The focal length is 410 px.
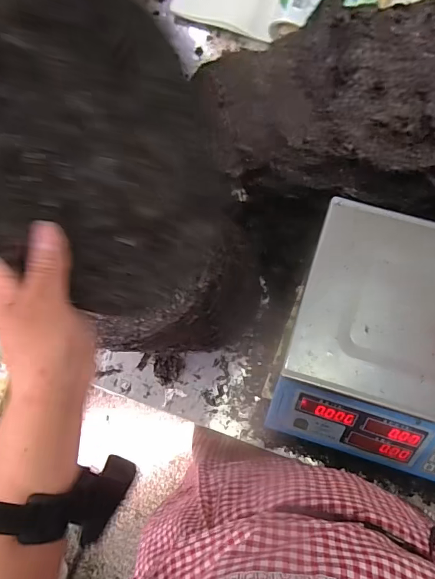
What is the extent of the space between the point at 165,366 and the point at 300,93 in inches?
16.64

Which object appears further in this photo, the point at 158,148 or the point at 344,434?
the point at 344,434

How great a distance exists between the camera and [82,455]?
127.3 cm

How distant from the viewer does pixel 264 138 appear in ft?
1.910

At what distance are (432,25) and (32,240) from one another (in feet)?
1.662

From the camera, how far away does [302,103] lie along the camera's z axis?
1.810 feet

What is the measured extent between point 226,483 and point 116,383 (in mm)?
315

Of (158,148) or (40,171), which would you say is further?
(158,148)

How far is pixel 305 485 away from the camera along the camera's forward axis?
1.202 feet

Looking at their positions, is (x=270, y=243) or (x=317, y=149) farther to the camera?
(x=270, y=243)

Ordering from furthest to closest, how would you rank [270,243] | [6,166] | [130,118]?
[270,243]
[130,118]
[6,166]

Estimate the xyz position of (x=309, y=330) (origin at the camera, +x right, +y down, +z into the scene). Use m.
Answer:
(0.109, 0.050, 0.472)

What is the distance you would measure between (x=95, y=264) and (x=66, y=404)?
0.098 meters

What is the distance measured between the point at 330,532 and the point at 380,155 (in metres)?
0.400

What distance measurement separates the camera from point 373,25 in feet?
1.729

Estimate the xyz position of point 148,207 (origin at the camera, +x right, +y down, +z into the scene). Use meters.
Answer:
(-0.048, -0.055, 0.318)

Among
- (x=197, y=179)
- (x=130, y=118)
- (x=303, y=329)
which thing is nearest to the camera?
(x=130, y=118)

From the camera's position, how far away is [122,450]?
1.309m

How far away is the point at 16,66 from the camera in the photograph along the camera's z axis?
0.252 metres

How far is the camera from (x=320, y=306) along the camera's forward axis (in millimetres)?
475

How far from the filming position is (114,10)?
0.276 meters

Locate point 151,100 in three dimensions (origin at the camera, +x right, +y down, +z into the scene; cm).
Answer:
(-4.1, -12.1, 30.5)

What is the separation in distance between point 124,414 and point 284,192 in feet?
3.281
